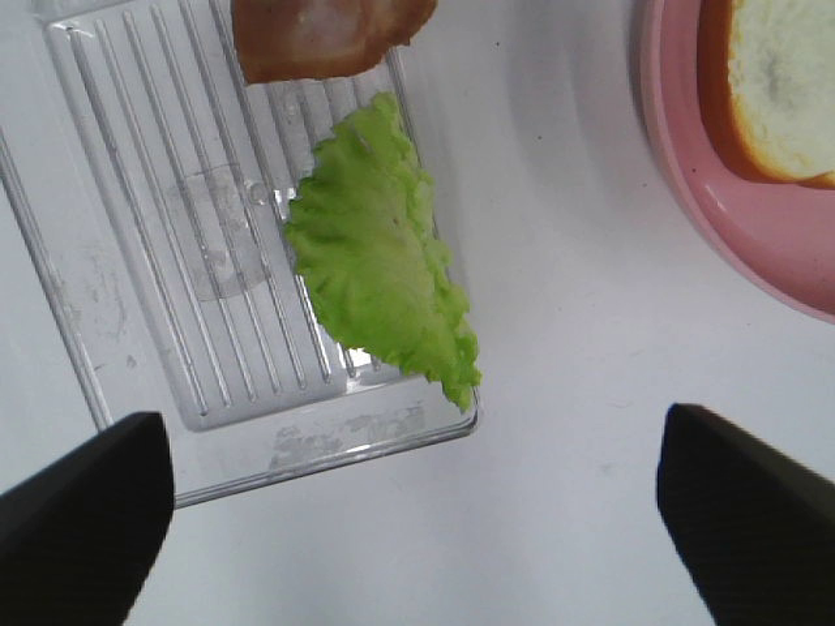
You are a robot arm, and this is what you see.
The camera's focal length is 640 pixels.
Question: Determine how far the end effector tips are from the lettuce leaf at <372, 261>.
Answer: roughly 142 mm

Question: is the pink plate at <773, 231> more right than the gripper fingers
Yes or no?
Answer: yes

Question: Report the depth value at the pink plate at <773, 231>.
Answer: Somewhere near 263 mm.

